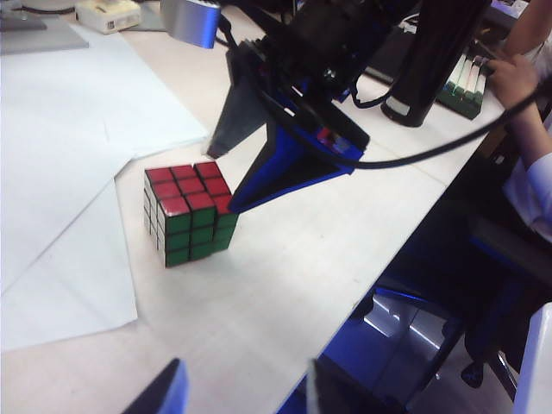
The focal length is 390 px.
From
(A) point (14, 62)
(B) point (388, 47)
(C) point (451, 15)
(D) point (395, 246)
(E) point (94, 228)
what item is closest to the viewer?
(E) point (94, 228)

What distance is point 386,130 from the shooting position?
1.950 feet

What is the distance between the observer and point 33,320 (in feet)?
0.842

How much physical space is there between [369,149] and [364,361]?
83.9cm

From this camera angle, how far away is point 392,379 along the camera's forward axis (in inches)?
45.54

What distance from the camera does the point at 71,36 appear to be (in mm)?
533

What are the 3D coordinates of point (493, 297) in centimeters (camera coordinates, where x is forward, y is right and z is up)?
(81.8, 43.7, -18.7)

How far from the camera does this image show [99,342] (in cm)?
25.8

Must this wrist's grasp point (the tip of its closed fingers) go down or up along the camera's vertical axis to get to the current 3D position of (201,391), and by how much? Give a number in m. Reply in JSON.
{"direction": "down", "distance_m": 0.080}

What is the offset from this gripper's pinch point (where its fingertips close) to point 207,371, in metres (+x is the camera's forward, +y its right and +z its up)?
(0.169, -0.042, -0.072)

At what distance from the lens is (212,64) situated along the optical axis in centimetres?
59.7

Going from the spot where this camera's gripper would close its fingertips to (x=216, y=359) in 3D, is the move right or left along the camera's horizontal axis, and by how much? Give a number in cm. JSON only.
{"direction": "left", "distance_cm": 3.7}

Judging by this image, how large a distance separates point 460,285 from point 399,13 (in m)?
0.738

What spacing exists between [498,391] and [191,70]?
1.267 meters

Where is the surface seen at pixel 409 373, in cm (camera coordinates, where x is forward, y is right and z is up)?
(118.5, 37.9, -49.9)

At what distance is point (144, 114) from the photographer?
0.454m

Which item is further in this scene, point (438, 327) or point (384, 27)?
point (438, 327)

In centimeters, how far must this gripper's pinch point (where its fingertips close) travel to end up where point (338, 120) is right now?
14.9

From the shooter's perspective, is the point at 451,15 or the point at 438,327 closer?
the point at 451,15

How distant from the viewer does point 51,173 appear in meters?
0.350

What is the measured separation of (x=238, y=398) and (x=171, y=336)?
62 millimetres

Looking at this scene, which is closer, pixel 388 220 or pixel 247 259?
pixel 247 259

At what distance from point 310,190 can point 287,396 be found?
0.228 meters

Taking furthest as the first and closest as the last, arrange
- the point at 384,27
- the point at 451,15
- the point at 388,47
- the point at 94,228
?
the point at 388,47, the point at 451,15, the point at 94,228, the point at 384,27

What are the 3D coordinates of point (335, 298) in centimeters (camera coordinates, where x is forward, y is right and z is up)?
(33.7, 4.5, -7.8)

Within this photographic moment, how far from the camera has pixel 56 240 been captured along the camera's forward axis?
1.000 ft

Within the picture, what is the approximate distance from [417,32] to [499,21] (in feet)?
2.918
